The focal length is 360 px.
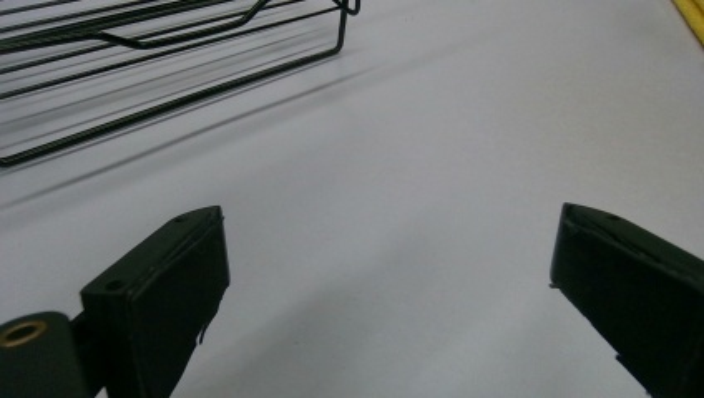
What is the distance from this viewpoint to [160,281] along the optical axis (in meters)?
0.064

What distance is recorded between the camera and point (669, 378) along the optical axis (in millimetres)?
64

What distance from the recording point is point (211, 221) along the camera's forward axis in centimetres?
8.3

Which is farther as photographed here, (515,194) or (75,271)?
(515,194)

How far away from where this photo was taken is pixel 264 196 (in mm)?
173

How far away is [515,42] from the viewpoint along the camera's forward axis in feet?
0.929

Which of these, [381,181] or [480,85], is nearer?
[381,181]

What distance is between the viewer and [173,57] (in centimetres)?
23.3

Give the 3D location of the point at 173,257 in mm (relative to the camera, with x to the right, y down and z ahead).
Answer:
(-34, 11, 68)

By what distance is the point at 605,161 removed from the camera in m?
0.208

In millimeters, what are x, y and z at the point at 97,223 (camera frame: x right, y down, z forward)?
(-112, 10, 157)

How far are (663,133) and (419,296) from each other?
0.206 meters

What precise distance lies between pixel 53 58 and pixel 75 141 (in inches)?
2.98

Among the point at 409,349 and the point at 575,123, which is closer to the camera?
the point at 409,349

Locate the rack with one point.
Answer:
(166,50)

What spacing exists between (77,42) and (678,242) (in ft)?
1.207

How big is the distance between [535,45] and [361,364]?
0.275 metres

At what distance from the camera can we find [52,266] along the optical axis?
143mm
